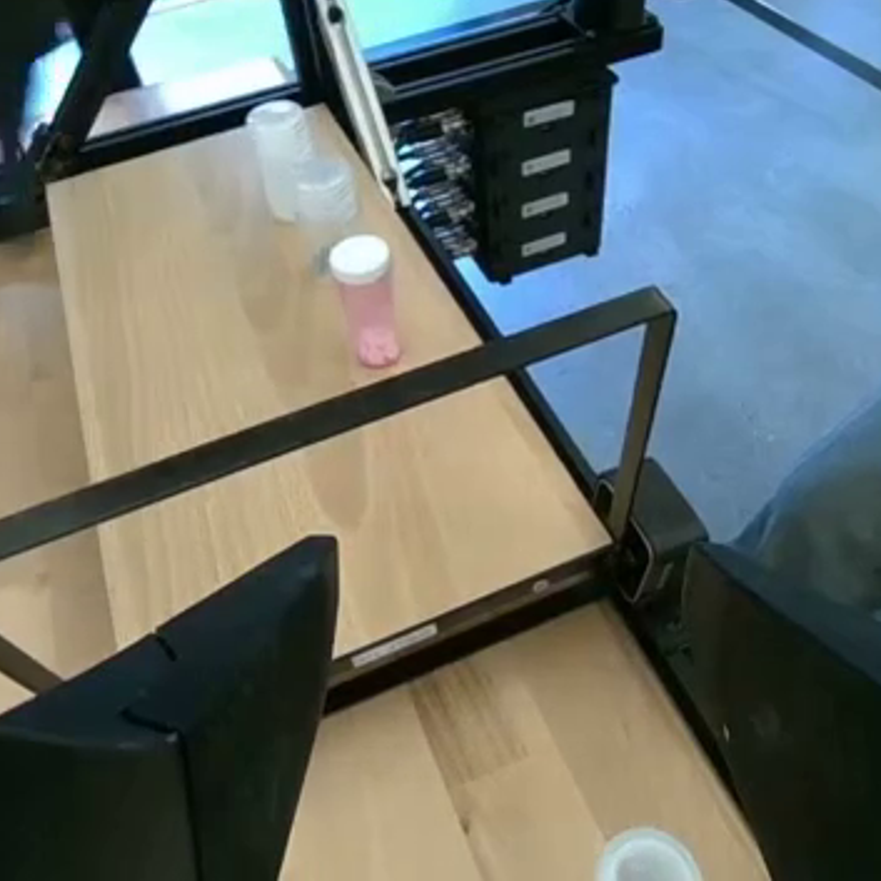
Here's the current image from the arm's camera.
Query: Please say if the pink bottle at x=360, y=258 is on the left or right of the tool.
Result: left
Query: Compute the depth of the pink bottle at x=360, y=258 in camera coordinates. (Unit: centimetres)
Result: 36.3 centimetres
